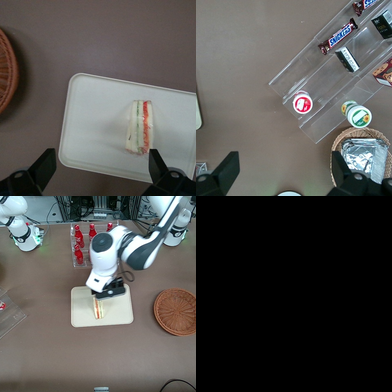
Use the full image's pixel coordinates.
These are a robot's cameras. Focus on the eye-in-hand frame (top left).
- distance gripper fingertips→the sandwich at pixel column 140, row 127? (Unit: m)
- Roughly 0.217 m.
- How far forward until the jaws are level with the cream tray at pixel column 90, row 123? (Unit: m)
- Roughly 0.266 m.
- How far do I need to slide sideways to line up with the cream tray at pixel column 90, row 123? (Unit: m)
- 0.056 m to the left.
